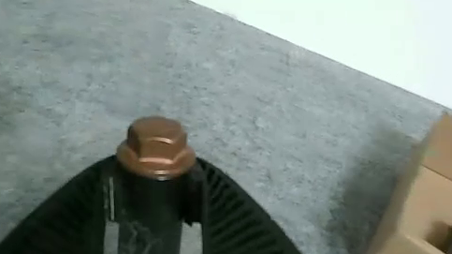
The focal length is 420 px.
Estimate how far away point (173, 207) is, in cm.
11.4
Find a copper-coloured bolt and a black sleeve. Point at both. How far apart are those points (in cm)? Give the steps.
Copper-coloured bolt: pixel (157, 145), depth ≈ 11.1 cm
Black sleeve: pixel (146, 221), depth ≈ 11.4 cm
Gap in the image plane ≈ 2.1 cm
Depth gap = 11.4 - 11.1 = 0.3 cm
Total distance = √(gap in the image plane² + depth gap²) = √(2.1² + 0.3²) = 2.1 cm
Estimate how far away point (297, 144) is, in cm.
32.7
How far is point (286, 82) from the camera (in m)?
0.400
